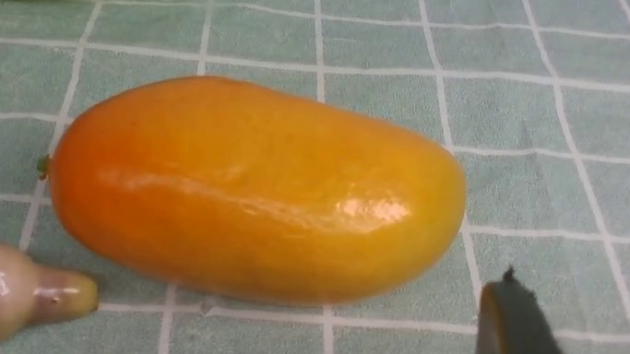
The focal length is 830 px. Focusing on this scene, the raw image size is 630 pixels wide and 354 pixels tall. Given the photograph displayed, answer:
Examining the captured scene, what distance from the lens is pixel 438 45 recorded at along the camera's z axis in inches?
13.90

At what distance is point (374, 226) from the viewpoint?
0.216 meters

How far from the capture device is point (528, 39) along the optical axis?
36.3cm

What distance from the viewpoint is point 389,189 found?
0.220 m

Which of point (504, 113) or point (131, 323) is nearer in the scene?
point (131, 323)

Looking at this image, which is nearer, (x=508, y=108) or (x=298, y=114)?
(x=298, y=114)

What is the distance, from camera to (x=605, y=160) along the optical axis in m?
0.313

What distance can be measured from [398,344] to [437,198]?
47mm

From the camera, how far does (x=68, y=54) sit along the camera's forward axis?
32.2 centimetres

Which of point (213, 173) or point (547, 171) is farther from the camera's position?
point (547, 171)

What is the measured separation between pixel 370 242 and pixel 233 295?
1.68 inches

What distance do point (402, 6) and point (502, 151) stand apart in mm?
95

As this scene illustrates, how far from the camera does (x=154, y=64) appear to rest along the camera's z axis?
32.3cm

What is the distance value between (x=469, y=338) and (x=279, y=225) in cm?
7.6

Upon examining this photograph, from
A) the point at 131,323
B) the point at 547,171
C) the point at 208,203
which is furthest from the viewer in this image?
the point at 547,171

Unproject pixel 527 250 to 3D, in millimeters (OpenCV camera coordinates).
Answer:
(69, 24, 278)

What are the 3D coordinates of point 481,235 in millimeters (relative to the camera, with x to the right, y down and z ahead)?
(55, 19, 280)

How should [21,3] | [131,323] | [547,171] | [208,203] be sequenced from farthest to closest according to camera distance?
[21,3] > [547,171] > [131,323] > [208,203]

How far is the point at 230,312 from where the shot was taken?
0.813 feet

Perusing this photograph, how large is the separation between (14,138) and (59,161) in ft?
0.247

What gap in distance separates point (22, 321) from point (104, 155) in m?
0.051

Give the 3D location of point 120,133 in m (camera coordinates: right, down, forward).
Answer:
(-0.051, -0.012, 0.218)

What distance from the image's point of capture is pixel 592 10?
15.09 inches
